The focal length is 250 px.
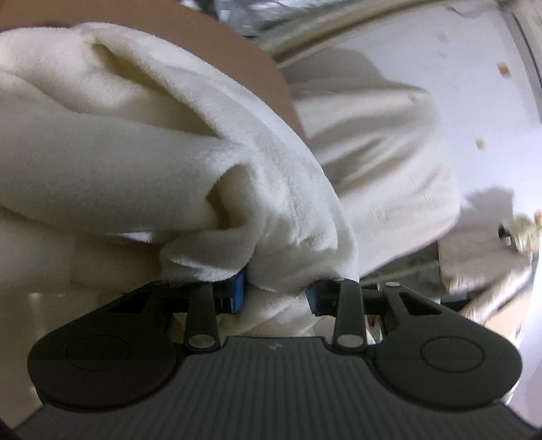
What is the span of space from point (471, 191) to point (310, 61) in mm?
1290

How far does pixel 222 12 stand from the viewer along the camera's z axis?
0.586m

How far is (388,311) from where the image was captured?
77 millimetres

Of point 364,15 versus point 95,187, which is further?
point 364,15

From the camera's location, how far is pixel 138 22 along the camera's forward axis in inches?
7.38

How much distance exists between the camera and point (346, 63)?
1.093 metres

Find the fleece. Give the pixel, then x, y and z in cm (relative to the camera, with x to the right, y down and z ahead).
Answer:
[136,162], at (-4.5, -1.9, 7.2)

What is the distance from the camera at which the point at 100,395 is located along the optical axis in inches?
1.39

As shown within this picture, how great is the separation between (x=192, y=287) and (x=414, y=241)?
1161 mm

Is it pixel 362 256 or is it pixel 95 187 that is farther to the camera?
pixel 362 256

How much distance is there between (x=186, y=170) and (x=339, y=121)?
3.219ft

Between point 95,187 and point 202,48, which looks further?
point 202,48

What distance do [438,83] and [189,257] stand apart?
1585 mm

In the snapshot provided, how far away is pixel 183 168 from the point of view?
79 millimetres

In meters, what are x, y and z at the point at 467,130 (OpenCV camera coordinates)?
(1.195, -0.556, 1.145)

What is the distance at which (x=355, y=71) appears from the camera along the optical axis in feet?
3.617

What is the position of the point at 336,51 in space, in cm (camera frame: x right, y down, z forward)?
(32.3, -87.5, 107.2)

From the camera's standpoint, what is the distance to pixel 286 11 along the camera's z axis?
2.436 feet
